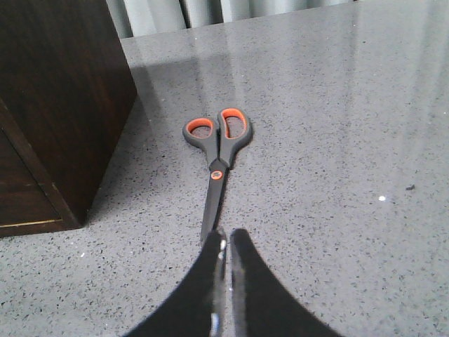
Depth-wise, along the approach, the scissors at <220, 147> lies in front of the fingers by 10 inches.
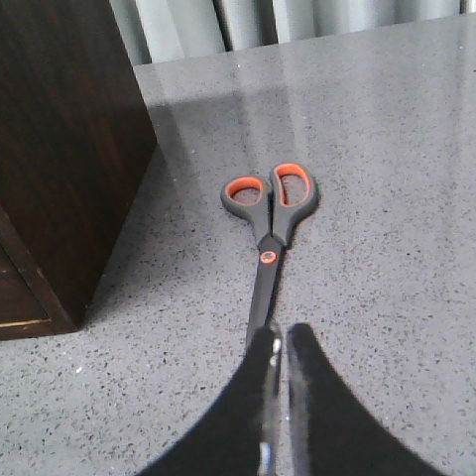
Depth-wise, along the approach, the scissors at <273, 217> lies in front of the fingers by 10 inches.
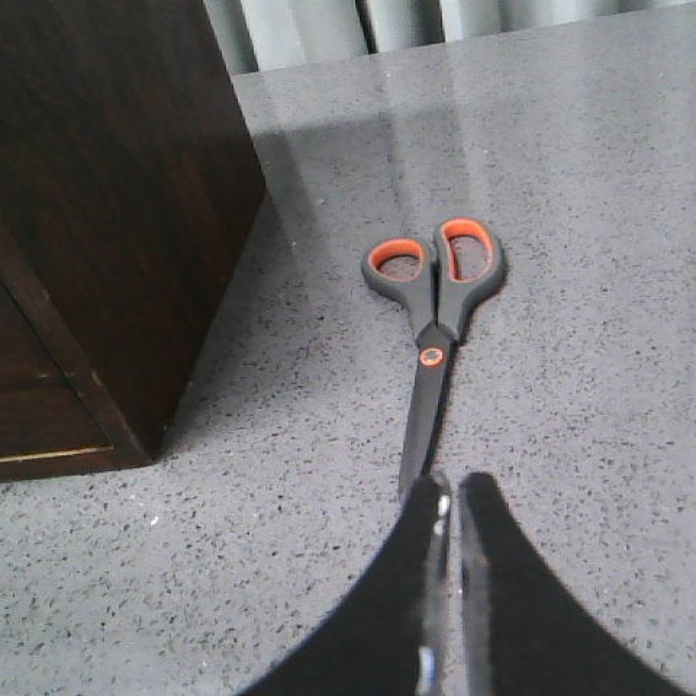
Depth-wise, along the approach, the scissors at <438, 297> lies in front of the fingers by 10 inches.
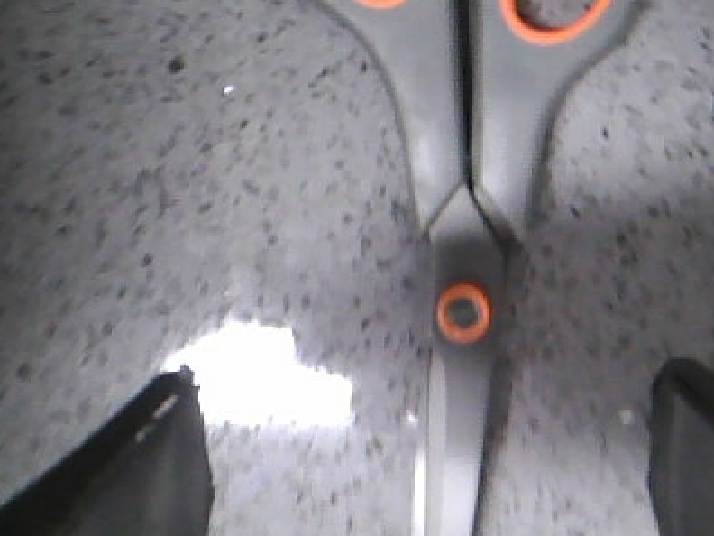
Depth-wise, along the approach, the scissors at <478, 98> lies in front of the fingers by 3 inches.
